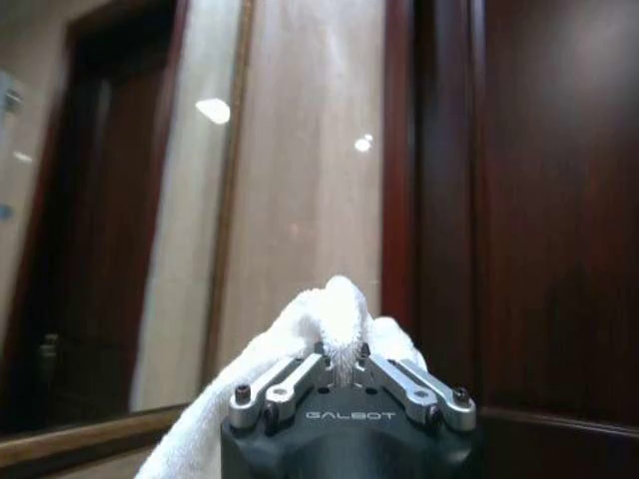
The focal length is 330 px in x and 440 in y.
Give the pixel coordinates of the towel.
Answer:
[319, 325]

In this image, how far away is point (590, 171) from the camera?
695 mm

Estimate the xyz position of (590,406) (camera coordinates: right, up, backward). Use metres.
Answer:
(0.520, -0.241, -0.625)

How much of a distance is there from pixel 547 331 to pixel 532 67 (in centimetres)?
47.6

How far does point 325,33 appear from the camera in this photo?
0.97m

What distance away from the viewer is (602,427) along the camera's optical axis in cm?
61.2

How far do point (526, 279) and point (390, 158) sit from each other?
364 millimetres

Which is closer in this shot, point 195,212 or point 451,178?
point 451,178

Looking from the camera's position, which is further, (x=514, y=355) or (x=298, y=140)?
(x=298, y=140)

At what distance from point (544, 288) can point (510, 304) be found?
71mm

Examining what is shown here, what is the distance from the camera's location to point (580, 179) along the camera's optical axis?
70.1cm

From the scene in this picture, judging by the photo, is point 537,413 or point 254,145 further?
point 254,145

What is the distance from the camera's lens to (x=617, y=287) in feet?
2.10

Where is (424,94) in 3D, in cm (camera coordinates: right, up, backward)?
(28.0, 30.4, -89.1)

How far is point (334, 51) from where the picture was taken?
94.5cm

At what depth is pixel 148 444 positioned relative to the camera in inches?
22.28

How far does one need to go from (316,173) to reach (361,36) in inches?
12.56

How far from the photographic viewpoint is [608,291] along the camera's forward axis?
25.37 inches
